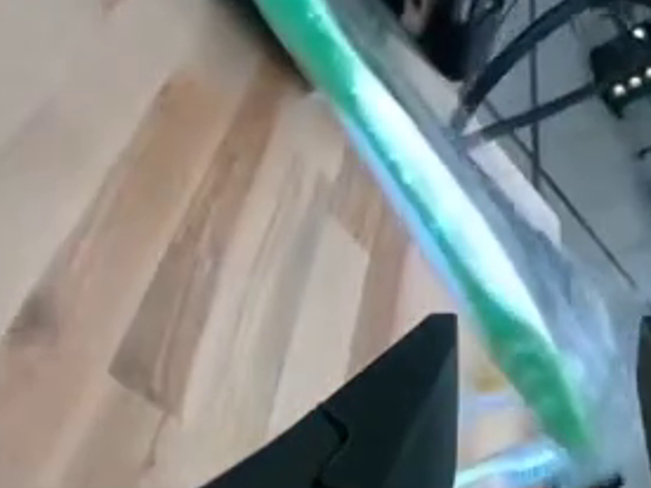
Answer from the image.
### How far from the camera would you say pixel (189, 189) is?
(a) 7.8 inches
(b) 17.0 inches
(b) 17.0 inches

### Pixel (619, 74) nearer to the lens than pixel (428, 206)?
(a) No
(b) Yes
(a) No

### How much greater is the camera distance to pixel (175, 123) than to pixel (71, 274)?
(a) 2.3 inches
(b) 3.4 inches
(c) 1.1 inches
(d) 1.6 inches
(b) 3.4 inches

### Tell me the distance from the viewpoint to pixel (376, 314).
(a) 20.2 inches
(b) 11.6 inches
(a) 20.2 inches

